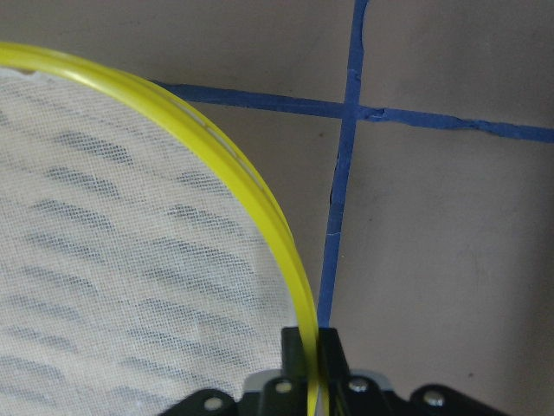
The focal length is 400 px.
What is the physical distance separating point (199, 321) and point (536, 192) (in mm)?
259

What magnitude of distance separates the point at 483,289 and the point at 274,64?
0.733 feet

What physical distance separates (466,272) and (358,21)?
19.4 centimetres

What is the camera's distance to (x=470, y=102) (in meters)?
0.278

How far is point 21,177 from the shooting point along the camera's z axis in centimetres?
17.4

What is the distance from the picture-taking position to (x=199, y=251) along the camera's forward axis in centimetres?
17.8

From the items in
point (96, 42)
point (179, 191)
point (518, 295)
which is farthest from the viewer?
point (518, 295)

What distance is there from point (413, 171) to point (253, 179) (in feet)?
0.579

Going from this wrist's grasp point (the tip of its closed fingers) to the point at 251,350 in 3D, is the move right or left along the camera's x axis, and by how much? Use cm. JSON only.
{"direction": "left", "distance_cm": 2.4}

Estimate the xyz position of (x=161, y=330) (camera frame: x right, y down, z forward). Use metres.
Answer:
(-0.054, 0.057, 0.186)

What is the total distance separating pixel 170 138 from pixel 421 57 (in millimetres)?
189

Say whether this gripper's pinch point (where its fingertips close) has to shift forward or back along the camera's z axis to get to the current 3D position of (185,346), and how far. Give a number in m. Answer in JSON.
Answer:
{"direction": "forward", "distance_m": 0.026}

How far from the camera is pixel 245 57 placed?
10.11 inches

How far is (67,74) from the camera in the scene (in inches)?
5.13

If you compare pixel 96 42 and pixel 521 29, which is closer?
pixel 96 42

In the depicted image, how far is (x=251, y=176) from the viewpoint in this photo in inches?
5.49

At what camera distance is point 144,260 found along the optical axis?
0.181 meters

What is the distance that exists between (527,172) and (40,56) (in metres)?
0.305

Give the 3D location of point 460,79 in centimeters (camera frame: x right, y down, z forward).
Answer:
(12.4, -8.8, 27.5)

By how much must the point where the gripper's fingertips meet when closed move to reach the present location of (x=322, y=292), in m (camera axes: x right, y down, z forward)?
(0.019, 0.003, 0.128)

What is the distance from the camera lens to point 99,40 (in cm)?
24.6

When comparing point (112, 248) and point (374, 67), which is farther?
point (374, 67)

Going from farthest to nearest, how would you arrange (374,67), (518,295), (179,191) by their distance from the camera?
(518,295) > (374,67) > (179,191)

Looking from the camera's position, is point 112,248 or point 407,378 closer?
point 112,248

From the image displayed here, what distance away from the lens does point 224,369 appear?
0.614 feet

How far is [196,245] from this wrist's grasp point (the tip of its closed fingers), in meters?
0.066

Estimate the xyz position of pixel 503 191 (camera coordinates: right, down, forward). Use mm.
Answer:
(163, -12, 291)
